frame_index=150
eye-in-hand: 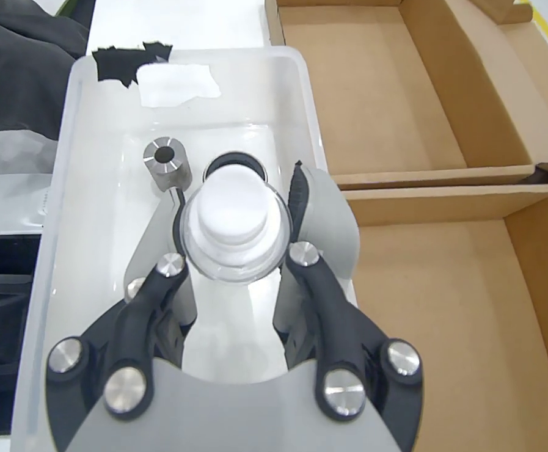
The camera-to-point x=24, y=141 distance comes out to 83.9cm.
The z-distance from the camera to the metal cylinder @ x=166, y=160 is 26.0cm.
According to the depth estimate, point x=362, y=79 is 35.9cm from the camera.
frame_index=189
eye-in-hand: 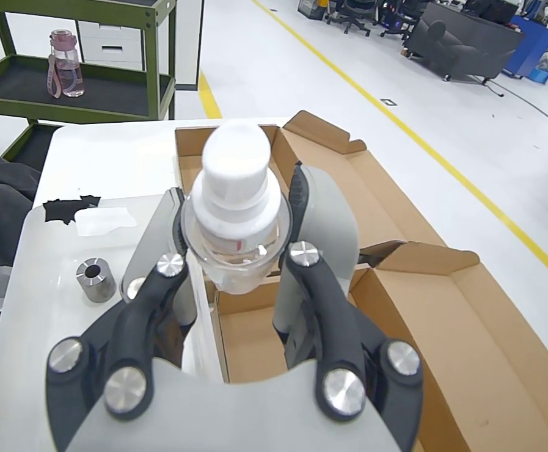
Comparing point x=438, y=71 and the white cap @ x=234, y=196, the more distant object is point x=438, y=71.
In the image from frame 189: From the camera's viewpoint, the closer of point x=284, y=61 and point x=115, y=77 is point x=115, y=77.
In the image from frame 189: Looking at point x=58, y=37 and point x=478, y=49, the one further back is point x=478, y=49.
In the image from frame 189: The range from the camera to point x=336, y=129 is 64.7cm.
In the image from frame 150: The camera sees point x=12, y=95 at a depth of 39.8cm.
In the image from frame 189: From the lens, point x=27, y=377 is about 30.9cm away.
